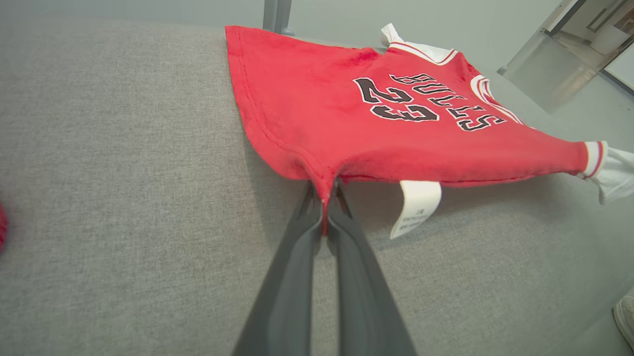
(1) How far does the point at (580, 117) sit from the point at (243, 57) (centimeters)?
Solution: 247 cm.
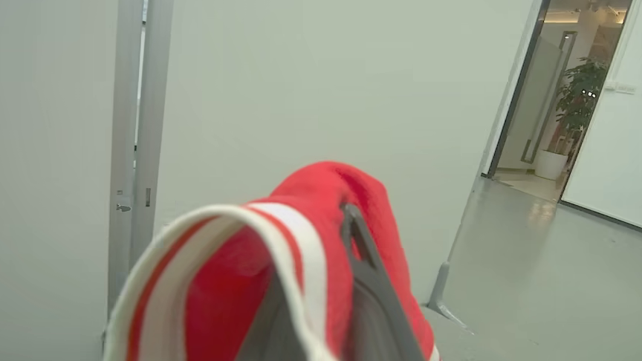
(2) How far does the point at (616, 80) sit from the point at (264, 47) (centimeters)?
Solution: 395 cm.
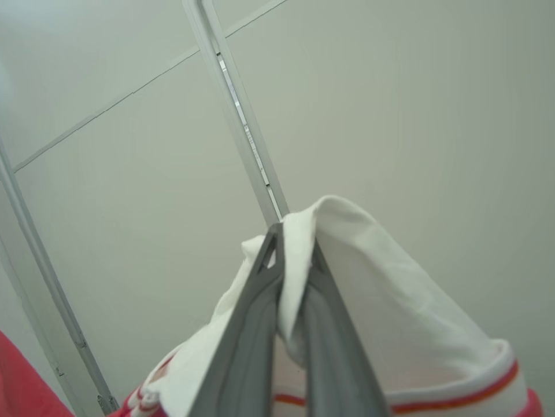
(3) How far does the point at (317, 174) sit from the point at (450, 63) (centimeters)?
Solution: 31 cm.
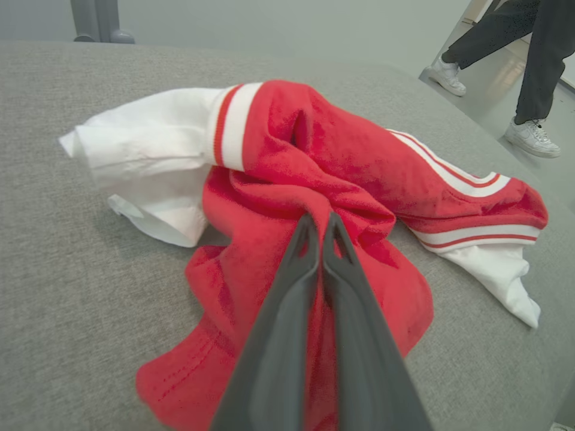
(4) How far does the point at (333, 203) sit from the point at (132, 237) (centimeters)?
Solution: 11 cm.
